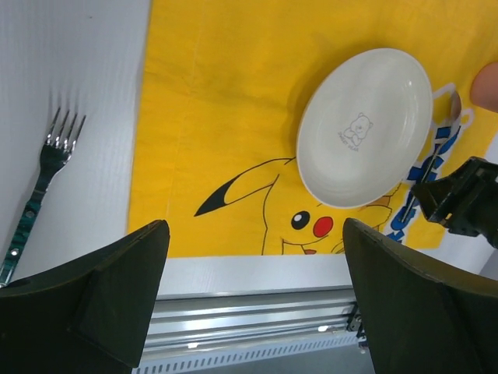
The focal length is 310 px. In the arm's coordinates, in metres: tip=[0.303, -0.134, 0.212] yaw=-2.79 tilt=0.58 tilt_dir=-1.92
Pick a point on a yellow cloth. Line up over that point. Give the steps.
Yellow cloth: pixel (236, 69)
Spot straight below the gripper: (183, 133)
Gap right in the image: about 0.058 m
Gap up in the image: about 0.060 m
Image right, in the arm's axes = (cos(yaw), sin(yaw)) = (cos(-2.79), sin(-2.79)) = (-0.939, -0.344)
Image up, in the arm's axes = (-sin(yaw), cos(yaw)) = (0.344, -0.939)
Move = gap right * image right + gap up * image up = 0.058 * (-0.939, -0.344) + 0.060 * (0.344, -0.939) = (-0.034, -0.076) m
New position = tip + move = (0.303, -0.134) + (-0.034, -0.076) = (0.269, -0.210) m
Length of the move = sqrt((-0.034)^2 + (-0.076)^2) = 0.083 m
Already lined up (within 0.02 m)? 0.083 >= 0.02, so no
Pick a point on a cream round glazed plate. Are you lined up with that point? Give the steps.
Cream round glazed plate: pixel (366, 124)
Spot straight below the gripper: (183, 133)
Gap right in the image: about 0.230 m
Gap up in the image: about -0.011 m, ignoring height (the point only appears above the landing spot because of the viewpoint)
Image right, in the arm's axes = (cos(yaw), sin(yaw)) = (cos(-2.79), sin(-2.79)) = (-0.939, -0.344)
Image up, in the arm's axes = (-sin(yaw), cos(yaw)) = (0.344, -0.939)
Move = gap right * image right + gap up * image up = 0.230 * (-0.939, -0.344) + (-0.011) * (0.344, -0.939) = (-0.220, -0.069) m
New position = tip + move = (0.303, -0.134) + (-0.220, -0.069) = (0.083, -0.203) m
Length of the move = sqrt((-0.220)^2 + (-0.069)^2) = 0.231 m
Lined up (within 0.02 m)? 0.231 >= 0.02, so no
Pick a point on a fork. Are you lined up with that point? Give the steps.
Fork: pixel (59, 144)
Spot straight below the gripper: (183, 133)
Gap right in the image: about -0.113 m
Gap up in the image: about 0.003 m
Image right, in the arm's axes = (cos(yaw), sin(yaw)) = (cos(-2.79), sin(-2.79)) = (-0.939, -0.344)
Image up, in the arm's axes = (-sin(yaw), cos(yaw)) = (0.344, -0.939)
Move = gap right * image right + gap up * image up = -0.113 * (-0.939, -0.344) + 0.003 * (0.344, -0.939) = (0.107, 0.036) m
New position = tip + move = (0.303, -0.134) + (0.107, 0.036) = (0.410, -0.098) m
Length of the move = sqrt(0.107^2 + 0.036^2) = 0.113 m
Lined up (within 0.02 m)? 0.113 >= 0.02, so no
